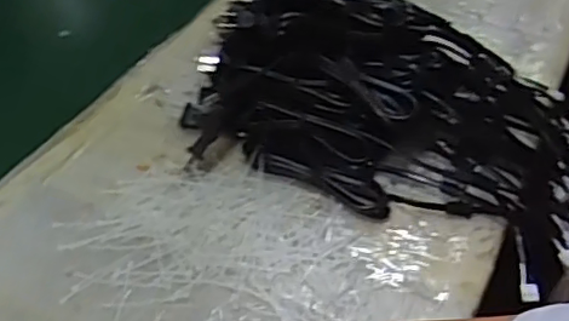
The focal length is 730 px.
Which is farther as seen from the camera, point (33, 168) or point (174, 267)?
point (33, 168)

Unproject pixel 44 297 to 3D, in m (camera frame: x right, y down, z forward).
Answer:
(-0.187, 0.107, 0.569)

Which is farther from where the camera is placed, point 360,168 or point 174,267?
point 360,168

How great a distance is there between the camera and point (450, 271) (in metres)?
0.613

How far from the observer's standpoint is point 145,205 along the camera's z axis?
63.6 centimetres

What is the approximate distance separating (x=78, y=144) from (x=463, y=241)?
366 mm

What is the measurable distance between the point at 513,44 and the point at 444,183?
32.1 cm

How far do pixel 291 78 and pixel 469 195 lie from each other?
19.6 cm

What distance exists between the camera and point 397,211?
2.153 ft

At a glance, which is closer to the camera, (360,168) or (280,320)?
(280,320)

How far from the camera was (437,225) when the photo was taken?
2.134 feet

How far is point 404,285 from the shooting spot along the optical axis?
0.600 meters

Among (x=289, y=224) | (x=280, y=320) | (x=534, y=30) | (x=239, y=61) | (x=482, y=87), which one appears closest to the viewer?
(x=280, y=320)

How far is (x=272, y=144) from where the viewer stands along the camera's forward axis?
2.234ft

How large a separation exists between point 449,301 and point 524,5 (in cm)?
52.2

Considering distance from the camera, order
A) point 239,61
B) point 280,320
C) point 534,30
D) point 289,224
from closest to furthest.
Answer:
point 280,320 → point 289,224 → point 239,61 → point 534,30

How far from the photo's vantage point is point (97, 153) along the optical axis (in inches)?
26.65

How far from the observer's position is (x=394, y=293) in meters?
0.593

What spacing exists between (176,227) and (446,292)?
23.1cm

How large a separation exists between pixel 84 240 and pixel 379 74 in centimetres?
30.5

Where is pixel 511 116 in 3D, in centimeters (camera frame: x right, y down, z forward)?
(24.0, -4.6, 77.3)

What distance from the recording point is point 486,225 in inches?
25.72

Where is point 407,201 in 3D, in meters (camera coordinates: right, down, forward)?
(0.112, 0.037, 0.665)
